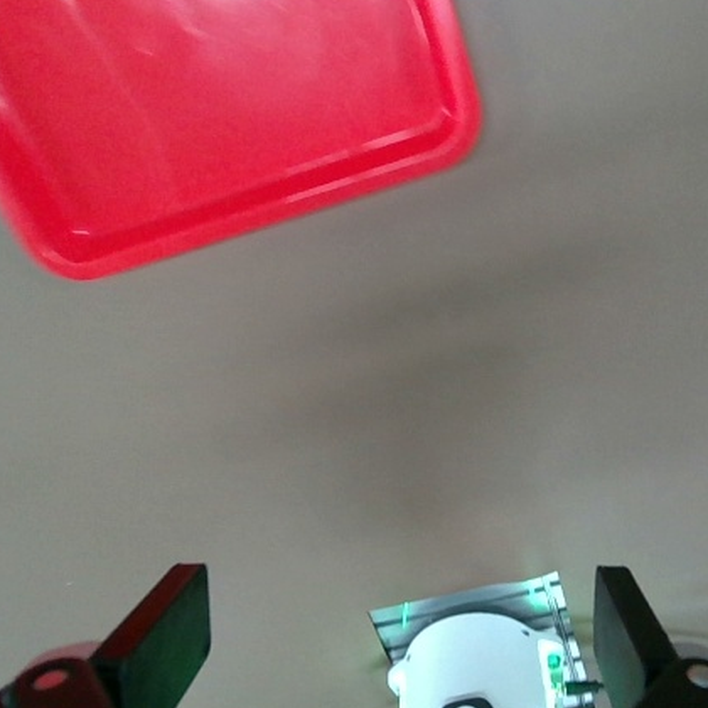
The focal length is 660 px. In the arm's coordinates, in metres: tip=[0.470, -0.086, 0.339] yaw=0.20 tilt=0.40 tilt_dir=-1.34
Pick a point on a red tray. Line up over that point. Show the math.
Red tray: at (157, 88)
Where the gripper would land: (422, 194)
Error right in the image ≈ -0.175 m
Error up in the image ≈ 0.076 m
Image right, in the arm's axes = (cos(yaw), sin(yaw)) = (cos(0.20), sin(0.20)) = (0.980, 0.199)
Image up, in the arm's axes = (-sin(yaw), cos(yaw)) = (-0.199, 0.980)
Move = error right * image right + error up * image up = -0.175 * (0.980, 0.199) + 0.076 * (-0.199, 0.980) = (-0.187, 0.040) m
Target = tip + move = (0.470, -0.086) + (-0.187, 0.040) = (0.283, -0.046) m
Length of the move = sqrt((-0.187)^2 + 0.040^2) = 0.191 m
Lined up to begin with (within 0.02 m)? 0.191 >= 0.02, so no
